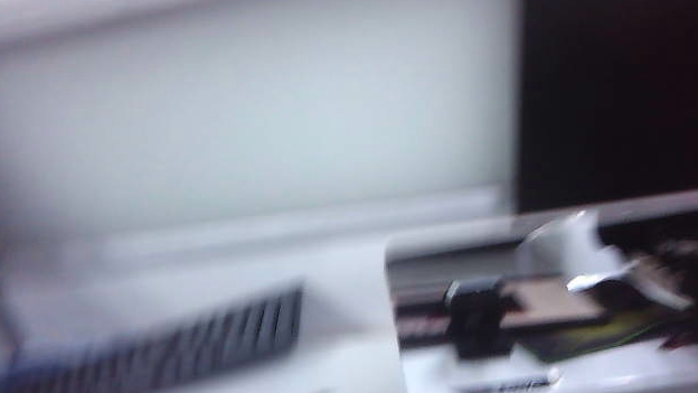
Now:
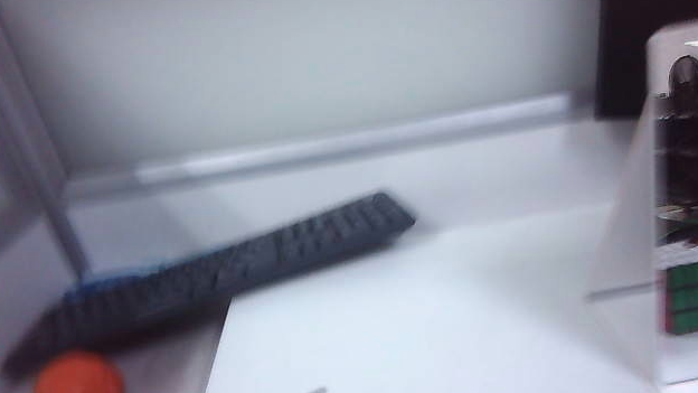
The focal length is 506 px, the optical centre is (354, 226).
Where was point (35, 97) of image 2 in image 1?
out of view
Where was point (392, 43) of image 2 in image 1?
[305, 134]
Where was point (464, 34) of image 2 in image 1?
[379, 125]
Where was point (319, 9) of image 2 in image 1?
[228, 102]
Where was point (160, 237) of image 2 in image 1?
[92, 313]
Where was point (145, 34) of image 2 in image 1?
[66, 125]
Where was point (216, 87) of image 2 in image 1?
[136, 174]
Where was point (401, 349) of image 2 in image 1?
out of view
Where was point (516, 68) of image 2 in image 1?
[438, 160]
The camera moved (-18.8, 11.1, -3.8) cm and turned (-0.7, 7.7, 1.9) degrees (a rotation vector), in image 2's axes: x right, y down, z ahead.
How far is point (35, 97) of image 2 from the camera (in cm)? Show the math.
Match in image 1: out of view, so can't triangulate
Depth ≈ 63.1 cm
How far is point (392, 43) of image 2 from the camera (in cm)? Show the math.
Match in image 1: (305, 134)
Lens distortion: small
Without the rotation = (305, 134) rotated by (0.7, -7.7, -1.9) degrees = (232, 128)
Disparity in x = 232 - 392 = -160 px
Pixels from centre = 232 - 354 = -122 px
Depth = (focal length · move right - pixels from centre · move ahead) / disparity = (506 · (-18.8) - (-122) · (-3.8)) / (-160) = (-9512.8 - 463.6) / (-160) = -9976.4 / (-160) = 62.4 cm
